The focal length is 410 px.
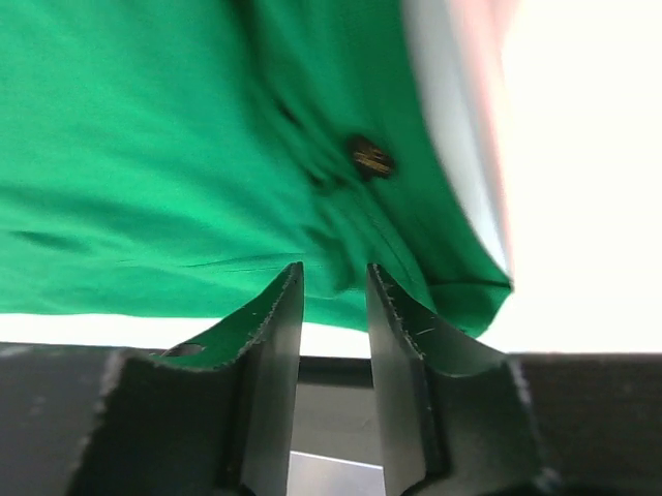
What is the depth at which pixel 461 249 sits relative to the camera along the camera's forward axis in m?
0.163

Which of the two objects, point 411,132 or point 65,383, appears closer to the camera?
point 65,383

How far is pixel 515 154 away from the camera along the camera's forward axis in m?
0.128

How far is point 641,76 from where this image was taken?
10.5 cm

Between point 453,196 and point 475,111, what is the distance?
34mm

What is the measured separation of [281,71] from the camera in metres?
0.134

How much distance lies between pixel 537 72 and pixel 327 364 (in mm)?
170

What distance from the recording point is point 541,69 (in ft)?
0.358

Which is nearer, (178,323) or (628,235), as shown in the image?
(628,235)

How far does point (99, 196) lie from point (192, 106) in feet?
0.233

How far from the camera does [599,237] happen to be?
13.5 cm

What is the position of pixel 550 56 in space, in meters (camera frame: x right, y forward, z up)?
(0.057, 0.106, 0.052)

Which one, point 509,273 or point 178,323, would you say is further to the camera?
point 178,323

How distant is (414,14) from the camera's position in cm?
11.7

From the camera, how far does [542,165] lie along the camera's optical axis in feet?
0.411

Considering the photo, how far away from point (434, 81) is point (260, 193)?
7.8cm

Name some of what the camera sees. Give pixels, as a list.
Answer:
- long band [186,155]

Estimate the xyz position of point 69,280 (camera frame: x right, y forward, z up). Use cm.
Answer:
(-15.2, 22.9, -1.7)
